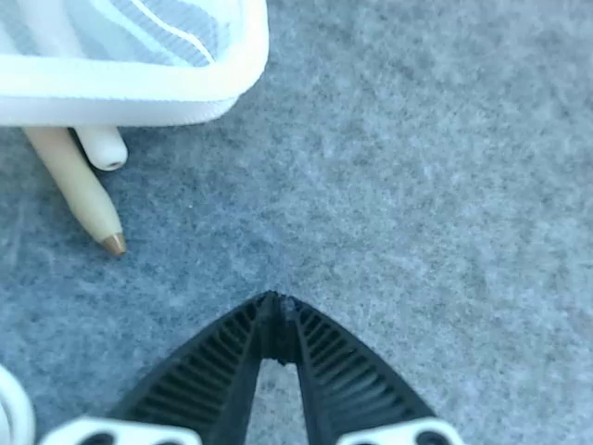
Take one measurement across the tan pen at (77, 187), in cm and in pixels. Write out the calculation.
Physical size ≈ 1.0 cm
Endpoints: (64, 196), (95, 178)
Size in the image = √((95 - 64)² + (196 - 178)²) = 36 px
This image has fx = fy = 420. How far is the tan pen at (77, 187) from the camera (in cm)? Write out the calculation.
Depth = focal length × physical size / size in the image = 420 × 1.0 / 36 = 11.7 cm
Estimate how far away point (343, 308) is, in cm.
13.6
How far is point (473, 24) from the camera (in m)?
0.155
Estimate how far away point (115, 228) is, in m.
0.124
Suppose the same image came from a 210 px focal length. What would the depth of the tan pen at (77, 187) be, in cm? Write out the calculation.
Depth = focal length × physical size / size in the image = 210 × 1.0 / 36 = 5.8 cm
